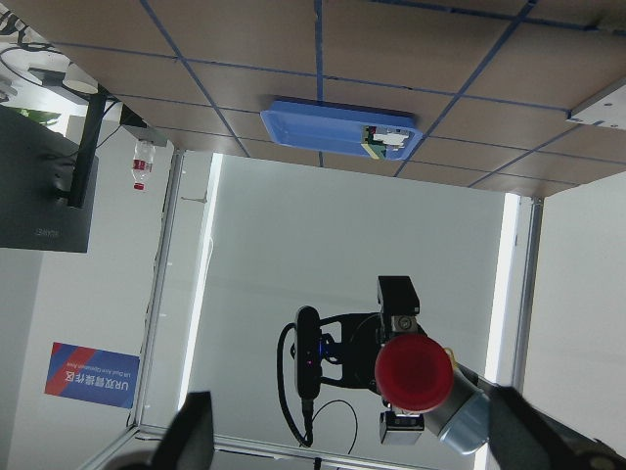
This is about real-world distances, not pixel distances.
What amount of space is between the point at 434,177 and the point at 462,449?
1.013 metres

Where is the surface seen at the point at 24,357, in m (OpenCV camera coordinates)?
(-1.590, 0.673, 2.481)

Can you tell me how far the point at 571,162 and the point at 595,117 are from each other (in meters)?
0.332

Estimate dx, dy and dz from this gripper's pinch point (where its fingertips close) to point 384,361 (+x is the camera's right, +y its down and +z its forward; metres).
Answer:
(0.031, 0.019, 0.116)

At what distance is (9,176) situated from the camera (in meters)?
1.028

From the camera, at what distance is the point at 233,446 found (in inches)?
55.53

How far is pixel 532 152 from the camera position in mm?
1027

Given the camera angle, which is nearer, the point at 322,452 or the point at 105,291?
the point at 322,452

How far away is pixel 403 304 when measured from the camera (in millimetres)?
352

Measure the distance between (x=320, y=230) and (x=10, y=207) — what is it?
161.8cm

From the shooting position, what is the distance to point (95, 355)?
2461mm

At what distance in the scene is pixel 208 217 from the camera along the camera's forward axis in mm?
2527

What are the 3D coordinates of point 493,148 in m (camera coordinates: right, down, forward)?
(0.407, -0.198, 1.040)

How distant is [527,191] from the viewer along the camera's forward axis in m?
1.415

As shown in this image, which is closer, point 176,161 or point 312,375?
point 312,375

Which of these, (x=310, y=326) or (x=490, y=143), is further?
(x=490, y=143)

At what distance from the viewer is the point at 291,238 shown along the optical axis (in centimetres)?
249.6

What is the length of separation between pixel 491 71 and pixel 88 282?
2.399m

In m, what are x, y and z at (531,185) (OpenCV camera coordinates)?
(0.637, -0.146, 1.339)

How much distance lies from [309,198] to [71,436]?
1823 millimetres

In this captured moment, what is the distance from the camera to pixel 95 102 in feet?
3.845

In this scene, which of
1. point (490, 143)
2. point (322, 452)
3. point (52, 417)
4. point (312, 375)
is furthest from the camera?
point (52, 417)

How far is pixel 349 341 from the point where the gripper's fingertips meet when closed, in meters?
0.276

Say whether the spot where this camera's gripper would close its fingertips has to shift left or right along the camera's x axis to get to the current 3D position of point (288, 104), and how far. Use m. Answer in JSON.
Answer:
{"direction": "left", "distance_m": 0.066}

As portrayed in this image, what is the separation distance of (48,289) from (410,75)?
245.3 centimetres

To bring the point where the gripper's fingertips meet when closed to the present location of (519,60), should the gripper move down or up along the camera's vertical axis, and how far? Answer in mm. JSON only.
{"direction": "up", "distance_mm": 300}

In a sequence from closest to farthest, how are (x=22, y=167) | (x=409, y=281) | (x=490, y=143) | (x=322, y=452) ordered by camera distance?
(x=409, y=281)
(x=490, y=143)
(x=22, y=167)
(x=322, y=452)
